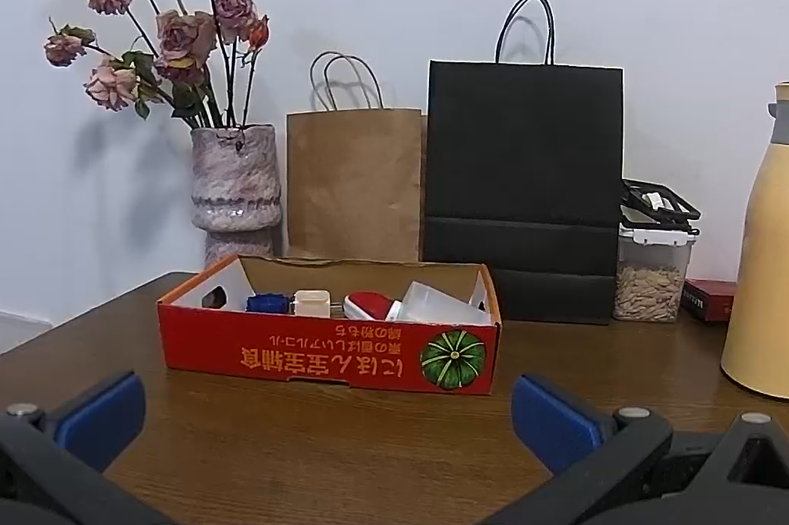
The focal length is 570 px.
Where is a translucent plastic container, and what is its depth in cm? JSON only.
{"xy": [651, 262], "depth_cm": 64.3}
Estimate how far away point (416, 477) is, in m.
0.37
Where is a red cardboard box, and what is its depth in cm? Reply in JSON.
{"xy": [208, 333], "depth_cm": 53.0}
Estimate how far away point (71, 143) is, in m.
0.99
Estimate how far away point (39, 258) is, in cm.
107.1
